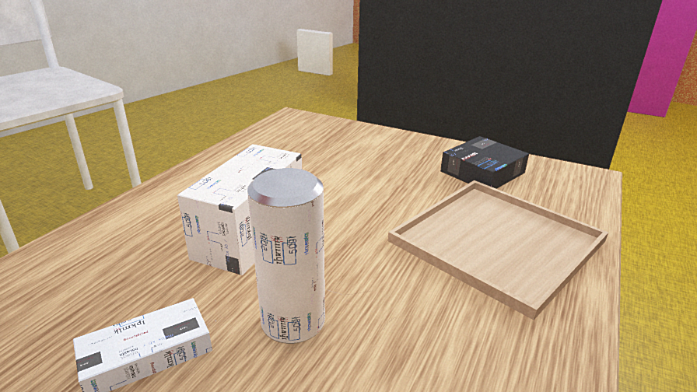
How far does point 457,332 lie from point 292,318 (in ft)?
0.45

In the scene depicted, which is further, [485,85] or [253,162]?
[485,85]

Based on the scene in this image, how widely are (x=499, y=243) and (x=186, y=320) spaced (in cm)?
31.6

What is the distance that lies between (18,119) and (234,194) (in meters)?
1.08

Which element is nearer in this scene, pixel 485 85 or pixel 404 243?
pixel 404 243

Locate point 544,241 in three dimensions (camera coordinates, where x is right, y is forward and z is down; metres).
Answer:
(0.207, 0.507, 0.048)

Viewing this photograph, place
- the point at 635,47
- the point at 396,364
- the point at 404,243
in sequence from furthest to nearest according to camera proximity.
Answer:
the point at 635,47, the point at 404,243, the point at 396,364

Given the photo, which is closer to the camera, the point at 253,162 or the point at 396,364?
the point at 396,364

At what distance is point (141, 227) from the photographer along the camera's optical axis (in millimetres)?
524

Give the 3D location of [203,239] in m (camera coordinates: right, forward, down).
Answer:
(-0.137, 0.453, 0.041)

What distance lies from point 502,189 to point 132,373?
18.19 inches

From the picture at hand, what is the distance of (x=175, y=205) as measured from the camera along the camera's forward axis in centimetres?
56.5

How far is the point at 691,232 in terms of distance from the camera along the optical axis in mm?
1629

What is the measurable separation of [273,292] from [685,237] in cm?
171.7

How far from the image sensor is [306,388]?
34.7cm

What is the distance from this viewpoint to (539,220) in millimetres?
543

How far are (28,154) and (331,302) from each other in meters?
2.18

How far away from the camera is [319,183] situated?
33.9 centimetres

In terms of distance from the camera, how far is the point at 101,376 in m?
0.33

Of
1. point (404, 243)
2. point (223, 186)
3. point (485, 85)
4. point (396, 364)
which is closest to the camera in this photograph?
point (396, 364)

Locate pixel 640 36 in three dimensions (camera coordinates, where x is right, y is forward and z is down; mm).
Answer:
(520, 855, -283)

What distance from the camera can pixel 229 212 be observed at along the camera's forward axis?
0.42m

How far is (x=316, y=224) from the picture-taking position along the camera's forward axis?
0.34m
